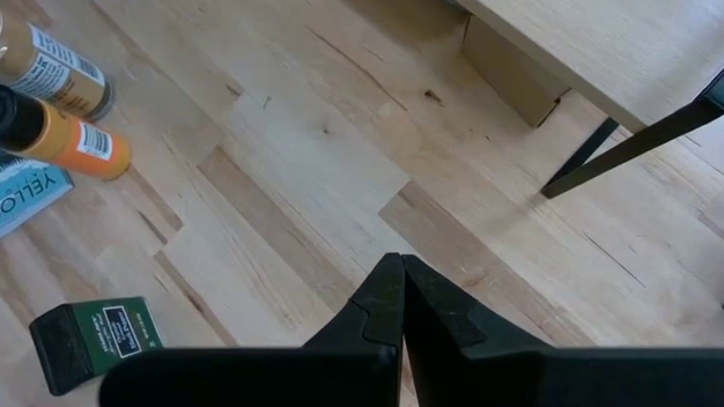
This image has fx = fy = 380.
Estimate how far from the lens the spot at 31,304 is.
approximately 36 cm
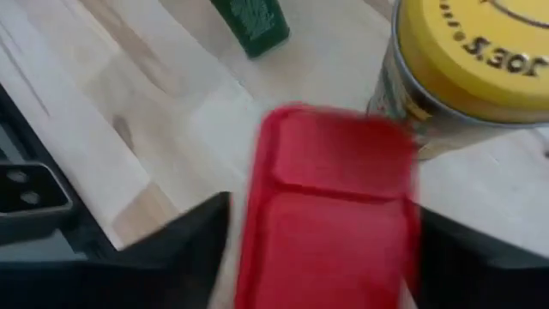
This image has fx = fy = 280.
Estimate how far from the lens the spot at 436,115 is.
approximately 7 cm
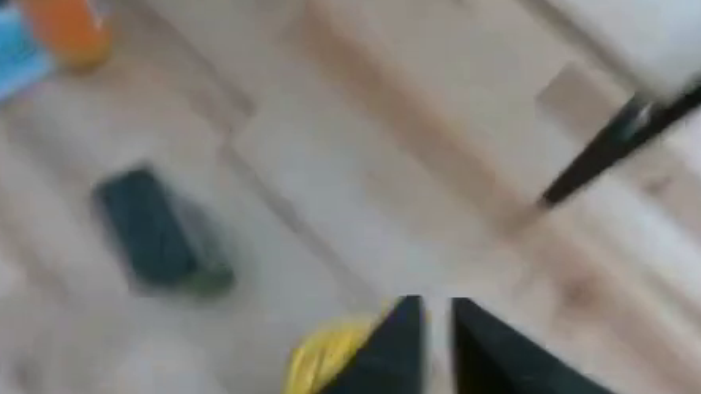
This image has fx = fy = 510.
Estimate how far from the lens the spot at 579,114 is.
approximately 34 cm
